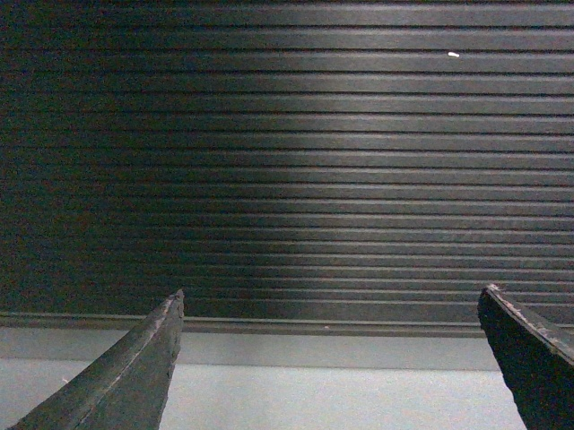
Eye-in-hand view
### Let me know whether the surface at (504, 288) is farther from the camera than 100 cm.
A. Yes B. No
B

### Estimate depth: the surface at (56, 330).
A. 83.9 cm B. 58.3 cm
B

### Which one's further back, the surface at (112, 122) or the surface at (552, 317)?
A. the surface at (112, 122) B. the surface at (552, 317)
B

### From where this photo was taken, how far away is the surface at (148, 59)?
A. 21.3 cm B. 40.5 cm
B

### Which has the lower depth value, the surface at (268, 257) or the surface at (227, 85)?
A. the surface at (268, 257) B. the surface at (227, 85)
B

